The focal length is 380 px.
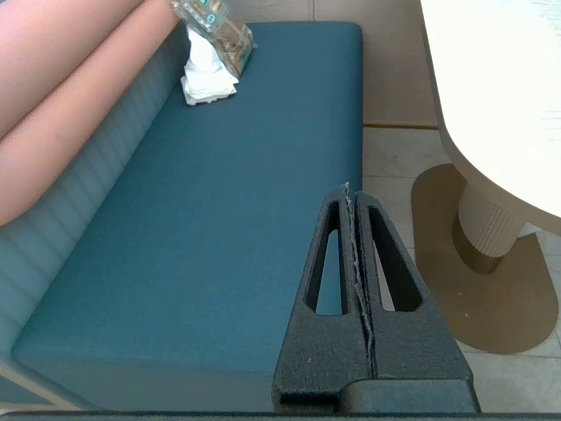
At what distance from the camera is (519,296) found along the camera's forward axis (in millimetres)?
1037

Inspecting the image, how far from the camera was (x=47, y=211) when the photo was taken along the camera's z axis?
710mm

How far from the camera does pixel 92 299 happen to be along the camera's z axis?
0.658m

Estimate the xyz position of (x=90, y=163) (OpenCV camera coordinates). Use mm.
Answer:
(-386, -97, 811)

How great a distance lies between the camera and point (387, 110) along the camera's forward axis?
1635 mm

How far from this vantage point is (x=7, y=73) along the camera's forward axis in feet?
1.840

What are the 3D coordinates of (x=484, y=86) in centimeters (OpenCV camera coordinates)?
(24.6, -15.1, 43.9)

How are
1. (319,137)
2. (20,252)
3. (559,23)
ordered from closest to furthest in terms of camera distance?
1. (559,23)
2. (20,252)
3. (319,137)

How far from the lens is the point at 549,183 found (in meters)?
0.327

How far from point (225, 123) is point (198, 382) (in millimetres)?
606

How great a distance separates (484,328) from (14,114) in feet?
3.686

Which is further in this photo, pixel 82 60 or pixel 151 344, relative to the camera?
pixel 82 60

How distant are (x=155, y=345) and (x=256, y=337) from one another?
15.4 centimetres

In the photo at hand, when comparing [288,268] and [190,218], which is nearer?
[288,268]

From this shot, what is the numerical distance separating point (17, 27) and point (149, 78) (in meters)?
0.421

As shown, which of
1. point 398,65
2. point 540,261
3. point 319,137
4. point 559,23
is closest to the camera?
point 559,23

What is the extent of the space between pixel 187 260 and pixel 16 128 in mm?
317

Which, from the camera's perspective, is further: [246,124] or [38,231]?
[246,124]

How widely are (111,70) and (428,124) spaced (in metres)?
1.326

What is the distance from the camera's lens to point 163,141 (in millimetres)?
936

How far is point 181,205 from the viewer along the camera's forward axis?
781 millimetres

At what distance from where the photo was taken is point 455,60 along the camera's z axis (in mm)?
484

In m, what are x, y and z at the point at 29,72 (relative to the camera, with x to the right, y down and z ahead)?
(-0.368, -0.203, 0.591)
